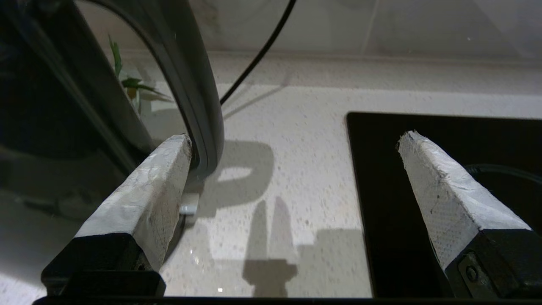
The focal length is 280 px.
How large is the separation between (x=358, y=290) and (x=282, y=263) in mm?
71

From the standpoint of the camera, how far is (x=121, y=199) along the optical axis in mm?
85

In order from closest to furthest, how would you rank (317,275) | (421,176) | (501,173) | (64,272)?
(64,272), (421,176), (317,275), (501,173)

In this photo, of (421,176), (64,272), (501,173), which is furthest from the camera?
(501,173)

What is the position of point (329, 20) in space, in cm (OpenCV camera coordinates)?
(6.9, -16.1, 32.4)

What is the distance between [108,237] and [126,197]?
16 mm

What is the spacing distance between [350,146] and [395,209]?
0.301 ft

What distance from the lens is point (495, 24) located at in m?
0.327

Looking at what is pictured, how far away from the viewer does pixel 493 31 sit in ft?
1.093

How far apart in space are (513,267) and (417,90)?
0.378m

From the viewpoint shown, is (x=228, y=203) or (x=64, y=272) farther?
(x=228, y=203)

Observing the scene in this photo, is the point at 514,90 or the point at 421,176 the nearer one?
the point at 421,176

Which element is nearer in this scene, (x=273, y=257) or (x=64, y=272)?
(x=64, y=272)

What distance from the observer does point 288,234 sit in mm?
273

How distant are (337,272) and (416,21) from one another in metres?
0.297

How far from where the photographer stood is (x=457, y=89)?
1.281 feet

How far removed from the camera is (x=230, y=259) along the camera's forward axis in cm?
25.8

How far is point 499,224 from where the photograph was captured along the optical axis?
74 millimetres

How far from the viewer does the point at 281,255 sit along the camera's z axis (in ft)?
0.856

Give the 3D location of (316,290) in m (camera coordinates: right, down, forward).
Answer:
(0.040, 0.117, 0.242)

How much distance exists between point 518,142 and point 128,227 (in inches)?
17.49

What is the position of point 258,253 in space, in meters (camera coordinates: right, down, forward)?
(-0.012, 0.092, 0.262)

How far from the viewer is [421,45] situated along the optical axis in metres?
0.347
